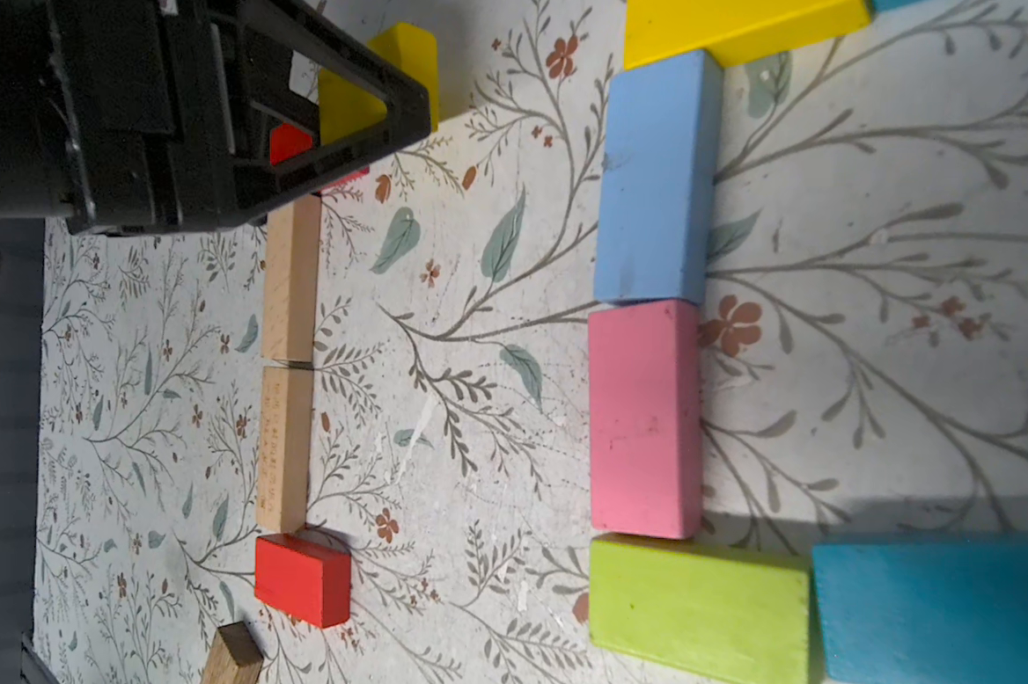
Report the depth value at the red block at (300, 570). Roughly is fine.
Answer: That's 27 cm.
Let's figure out how wide the red block at (300, 570) is. Roughly is fine.
Answer: Best guess: 3 cm.
